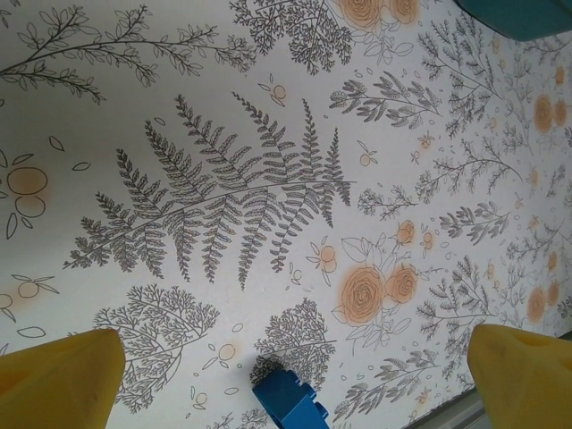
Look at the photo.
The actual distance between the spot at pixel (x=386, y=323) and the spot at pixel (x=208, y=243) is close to 14.7 cm.
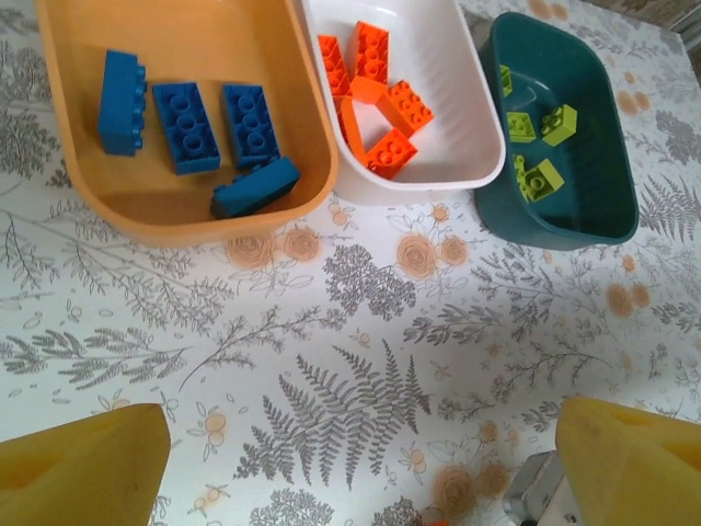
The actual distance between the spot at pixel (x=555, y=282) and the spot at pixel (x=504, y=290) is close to 7.2 cm.
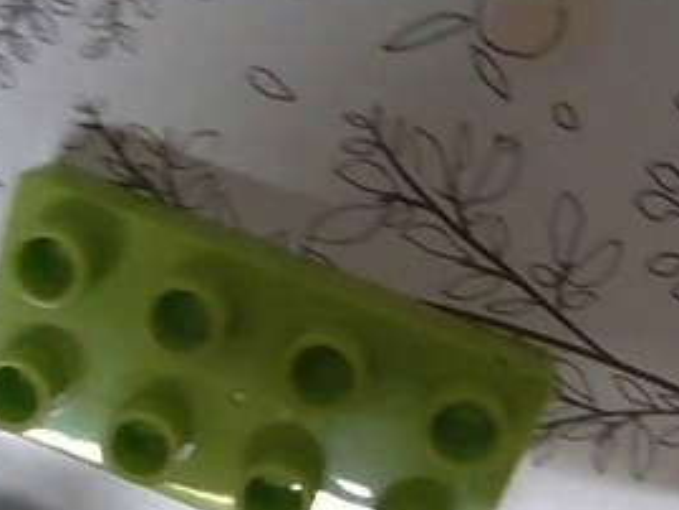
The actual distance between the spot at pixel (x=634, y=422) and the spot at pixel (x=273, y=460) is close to 4.2 cm.
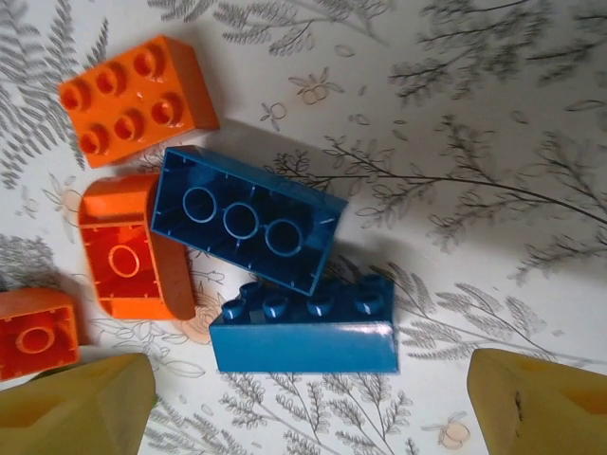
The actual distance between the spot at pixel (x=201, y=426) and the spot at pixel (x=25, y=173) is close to 14.7 cm.
